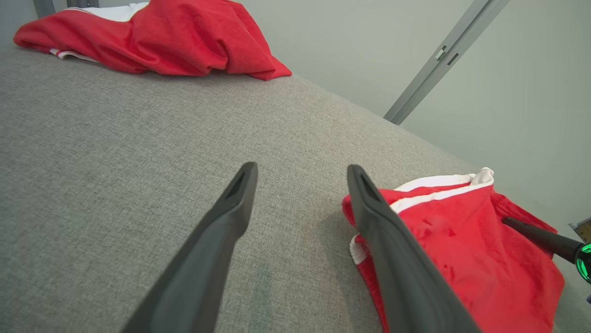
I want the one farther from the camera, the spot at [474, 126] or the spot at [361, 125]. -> The spot at [474, 126].
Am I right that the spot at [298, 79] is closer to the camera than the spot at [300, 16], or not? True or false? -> True.
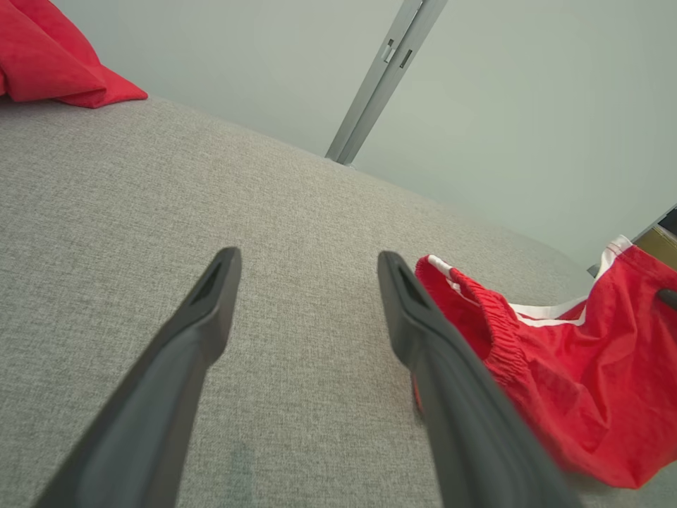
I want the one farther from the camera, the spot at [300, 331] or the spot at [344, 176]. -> The spot at [344, 176].
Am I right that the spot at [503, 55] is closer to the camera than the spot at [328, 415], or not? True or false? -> False.
